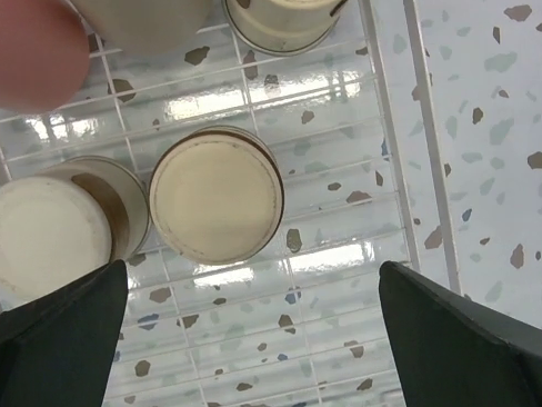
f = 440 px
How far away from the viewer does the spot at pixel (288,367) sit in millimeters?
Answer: 366 mm
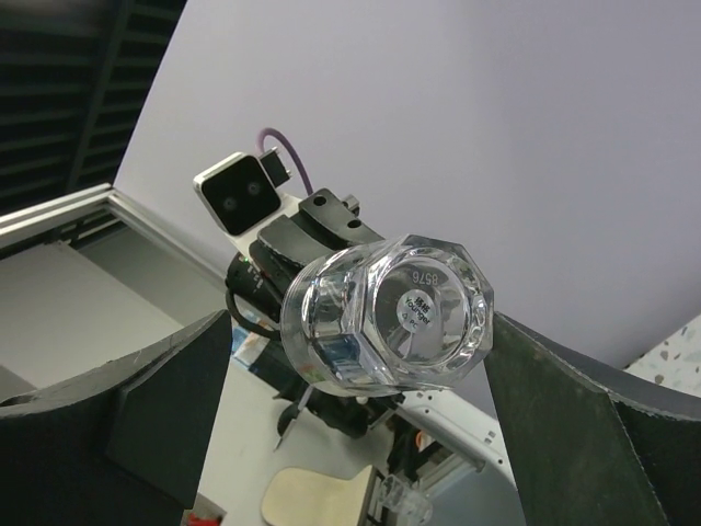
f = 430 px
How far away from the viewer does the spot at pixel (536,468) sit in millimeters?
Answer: 103 mm
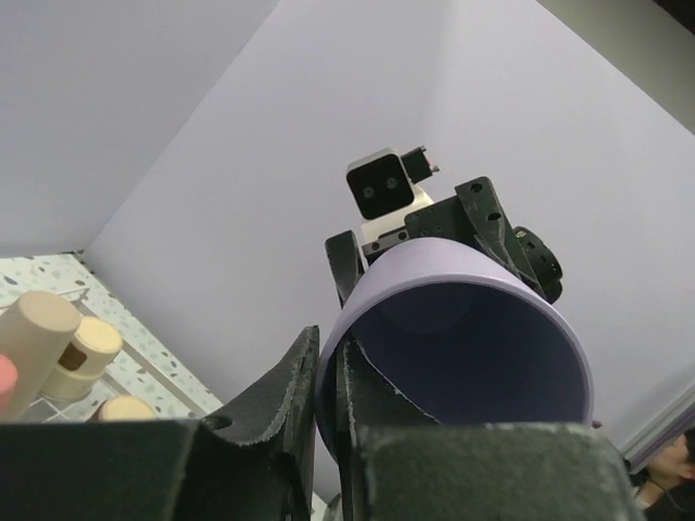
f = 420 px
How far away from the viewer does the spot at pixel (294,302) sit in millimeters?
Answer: 836 mm
